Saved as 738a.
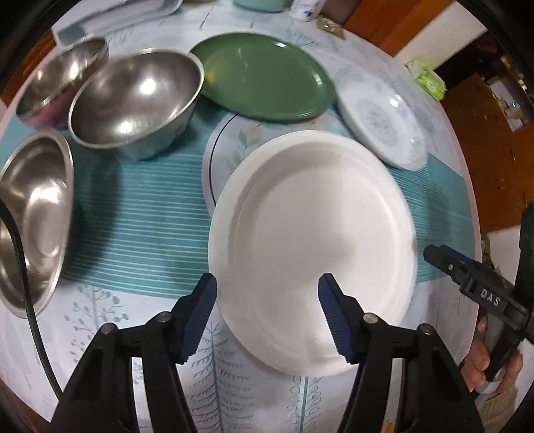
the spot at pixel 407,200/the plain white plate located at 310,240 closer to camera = The plain white plate located at 310,240.
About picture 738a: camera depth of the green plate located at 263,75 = 19.4cm.
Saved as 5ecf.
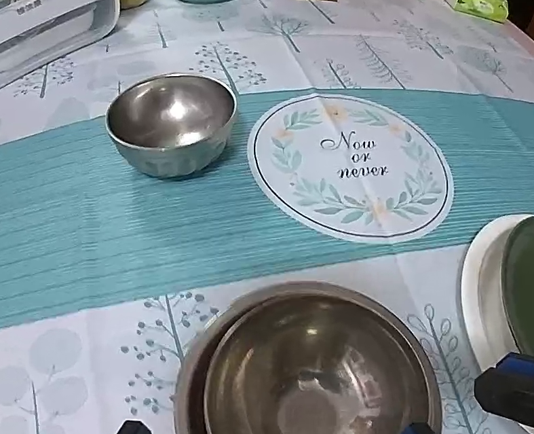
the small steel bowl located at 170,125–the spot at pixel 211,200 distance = 8.2cm.
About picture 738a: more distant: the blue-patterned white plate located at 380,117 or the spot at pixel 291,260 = The blue-patterned white plate located at 380,117.
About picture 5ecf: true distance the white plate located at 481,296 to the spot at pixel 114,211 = 30.6cm.
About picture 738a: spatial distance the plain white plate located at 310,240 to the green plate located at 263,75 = 19.5cm.
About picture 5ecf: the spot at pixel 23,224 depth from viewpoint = 32.8cm.
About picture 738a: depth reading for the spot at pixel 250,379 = 13.6cm.
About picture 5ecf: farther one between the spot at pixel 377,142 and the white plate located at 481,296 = The spot at pixel 377,142.
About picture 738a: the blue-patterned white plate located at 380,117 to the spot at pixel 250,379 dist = 36.5cm.
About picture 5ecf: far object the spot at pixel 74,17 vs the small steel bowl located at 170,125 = The spot at pixel 74,17.
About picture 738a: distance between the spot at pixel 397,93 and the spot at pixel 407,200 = 27.2cm.
